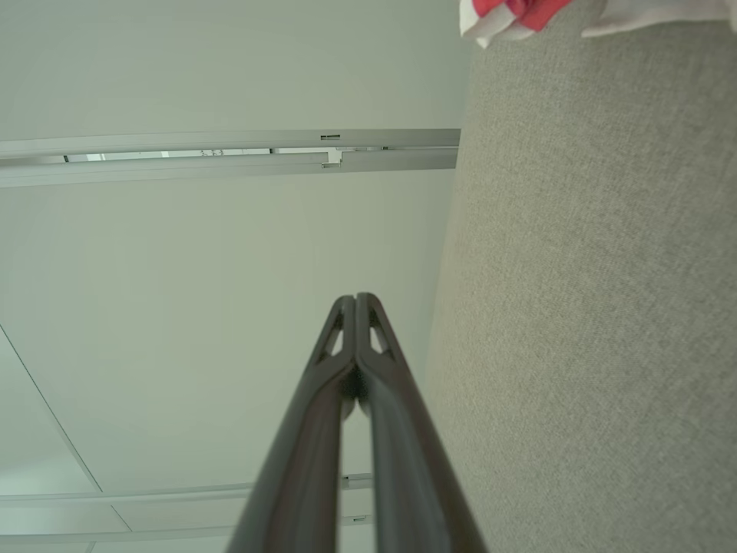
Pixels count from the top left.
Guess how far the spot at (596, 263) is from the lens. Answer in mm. I'd say 180 mm.
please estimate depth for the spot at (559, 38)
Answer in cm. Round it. Roughly 20 cm from the viewpoint.
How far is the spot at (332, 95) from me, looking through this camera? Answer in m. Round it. It's roughly 0.65 m from the lens.
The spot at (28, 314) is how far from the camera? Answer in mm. 754 mm from the camera.
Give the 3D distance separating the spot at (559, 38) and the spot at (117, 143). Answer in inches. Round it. Somewhere around 27 in.
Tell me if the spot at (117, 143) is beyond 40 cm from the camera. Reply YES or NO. YES
